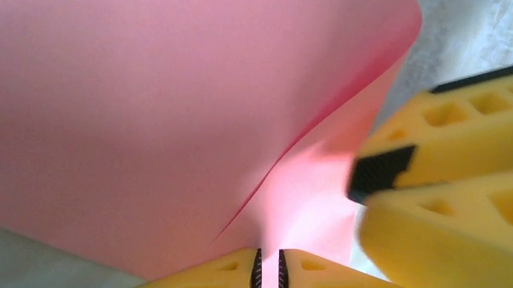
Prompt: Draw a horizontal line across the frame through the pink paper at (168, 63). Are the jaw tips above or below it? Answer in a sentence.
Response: In the frame, the jaw tips are below the pink paper at (168, 63).

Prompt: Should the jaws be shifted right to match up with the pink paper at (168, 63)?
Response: No

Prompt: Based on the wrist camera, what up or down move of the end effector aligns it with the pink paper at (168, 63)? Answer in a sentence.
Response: Shift 0.06 m up to line up.

